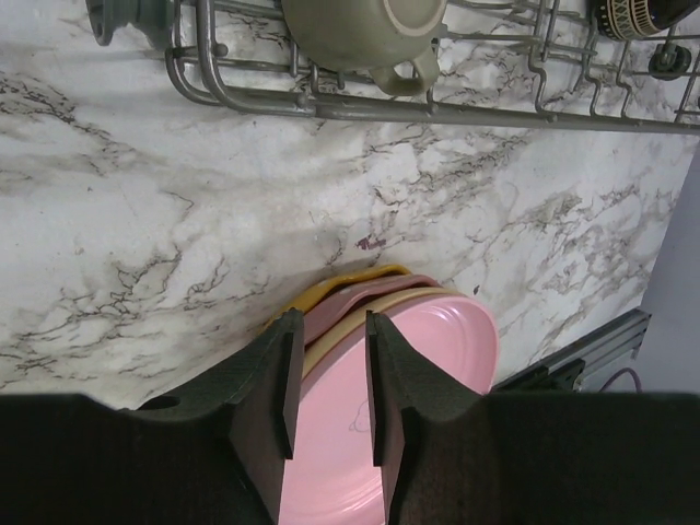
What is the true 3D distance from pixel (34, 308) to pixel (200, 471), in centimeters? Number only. 18.1
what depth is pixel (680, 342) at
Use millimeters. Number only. 702
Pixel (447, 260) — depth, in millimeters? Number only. 355
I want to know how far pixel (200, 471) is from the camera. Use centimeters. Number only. 5.8
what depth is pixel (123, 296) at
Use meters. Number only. 0.212
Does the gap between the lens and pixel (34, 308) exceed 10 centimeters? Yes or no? Yes.
